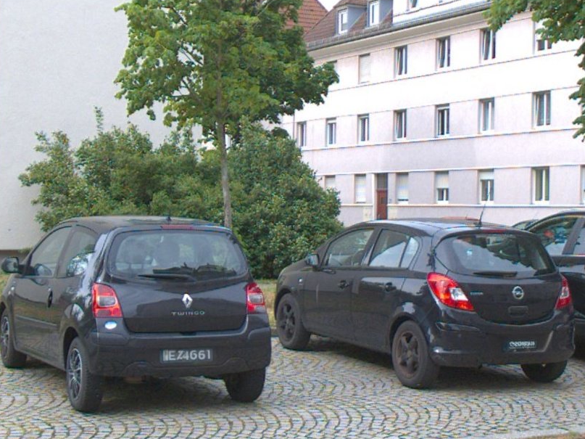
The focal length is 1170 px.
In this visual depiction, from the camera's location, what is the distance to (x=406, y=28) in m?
57.4

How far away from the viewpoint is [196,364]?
919 centimetres

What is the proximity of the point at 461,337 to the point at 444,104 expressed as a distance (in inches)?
1804

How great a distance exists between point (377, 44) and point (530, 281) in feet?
165

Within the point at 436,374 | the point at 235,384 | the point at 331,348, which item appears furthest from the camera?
the point at 331,348

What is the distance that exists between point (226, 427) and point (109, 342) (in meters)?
1.08

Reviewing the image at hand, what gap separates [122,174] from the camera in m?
22.6

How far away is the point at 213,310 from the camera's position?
30.7ft

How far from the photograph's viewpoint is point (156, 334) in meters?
9.17

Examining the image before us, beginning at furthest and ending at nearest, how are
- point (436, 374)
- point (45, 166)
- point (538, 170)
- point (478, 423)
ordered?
1. point (538, 170)
2. point (45, 166)
3. point (436, 374)
4. point (478, 423)

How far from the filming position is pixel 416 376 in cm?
1086

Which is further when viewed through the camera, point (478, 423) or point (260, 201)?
point (260, 201)

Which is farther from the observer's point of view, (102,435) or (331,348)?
(331,348)

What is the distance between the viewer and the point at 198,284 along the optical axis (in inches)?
366

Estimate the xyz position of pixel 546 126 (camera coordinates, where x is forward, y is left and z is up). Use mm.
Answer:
(49186, -10604, 3693)

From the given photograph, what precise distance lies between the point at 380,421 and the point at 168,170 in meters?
14.7

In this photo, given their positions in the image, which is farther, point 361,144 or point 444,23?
point 361,144

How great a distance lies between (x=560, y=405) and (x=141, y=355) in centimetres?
374

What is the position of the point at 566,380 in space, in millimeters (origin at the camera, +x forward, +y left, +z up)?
(11506, -2672, -1494)

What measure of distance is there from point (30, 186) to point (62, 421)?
50.5ft

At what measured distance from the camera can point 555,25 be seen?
22.4 meters

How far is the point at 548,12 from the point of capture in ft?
72.8

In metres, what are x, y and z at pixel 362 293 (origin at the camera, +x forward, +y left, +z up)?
(11.63, -0.70, -0.70)
